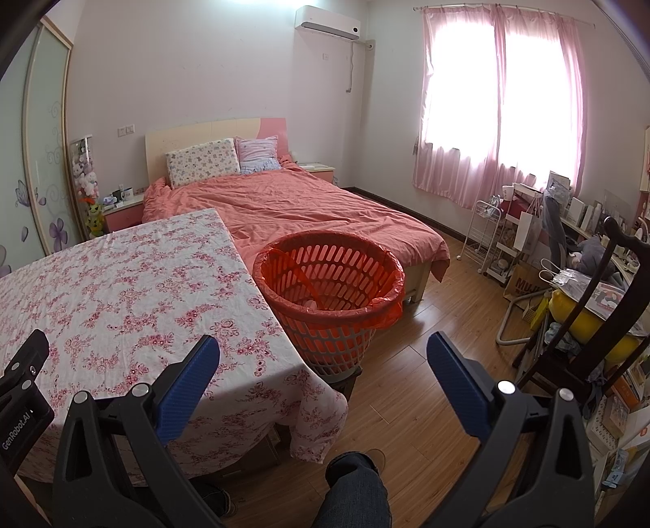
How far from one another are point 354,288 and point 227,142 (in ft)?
6.844

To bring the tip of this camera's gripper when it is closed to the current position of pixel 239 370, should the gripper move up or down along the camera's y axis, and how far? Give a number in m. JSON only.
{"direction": "down", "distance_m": 0.078}

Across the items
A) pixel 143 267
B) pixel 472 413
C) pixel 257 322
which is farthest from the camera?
pixel 143 267

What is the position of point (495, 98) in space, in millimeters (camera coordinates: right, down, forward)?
(1463, -1423, 1403)

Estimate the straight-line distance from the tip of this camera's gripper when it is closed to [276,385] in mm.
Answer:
165

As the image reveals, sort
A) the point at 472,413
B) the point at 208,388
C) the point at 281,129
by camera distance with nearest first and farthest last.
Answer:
the point at 472,413 → the point at 208,388 → the point at 281,129

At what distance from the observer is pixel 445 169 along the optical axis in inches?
85.69

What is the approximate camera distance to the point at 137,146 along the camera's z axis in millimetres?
1634

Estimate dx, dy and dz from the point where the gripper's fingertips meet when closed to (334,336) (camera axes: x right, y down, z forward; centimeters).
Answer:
(1.5, 7.6, 25.4)

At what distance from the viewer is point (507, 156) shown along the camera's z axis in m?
1.575

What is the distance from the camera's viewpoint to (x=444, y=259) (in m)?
1.251

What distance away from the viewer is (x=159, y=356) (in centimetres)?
23.8

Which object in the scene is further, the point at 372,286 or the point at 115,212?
the point at 115,212

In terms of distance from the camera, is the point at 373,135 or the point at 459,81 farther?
the point at 373,135

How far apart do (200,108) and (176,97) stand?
0.918 feet

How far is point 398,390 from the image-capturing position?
953 millimetres

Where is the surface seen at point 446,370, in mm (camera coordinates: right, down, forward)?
(49, 42, 86)

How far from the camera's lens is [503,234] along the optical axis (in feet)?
5.352

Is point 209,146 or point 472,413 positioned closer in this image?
point 472,413

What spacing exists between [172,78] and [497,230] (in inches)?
125.15

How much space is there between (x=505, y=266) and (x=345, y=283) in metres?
1.760

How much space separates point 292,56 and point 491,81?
2.044m

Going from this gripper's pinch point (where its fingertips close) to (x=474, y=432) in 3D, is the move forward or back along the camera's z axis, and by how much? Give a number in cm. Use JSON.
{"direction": "back", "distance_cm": 7.0}

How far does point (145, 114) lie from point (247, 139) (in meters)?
1.091

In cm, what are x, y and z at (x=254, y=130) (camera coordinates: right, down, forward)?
(-70.5, -134.2, 219.1)

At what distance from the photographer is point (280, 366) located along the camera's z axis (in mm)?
255

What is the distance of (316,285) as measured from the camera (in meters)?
0.614
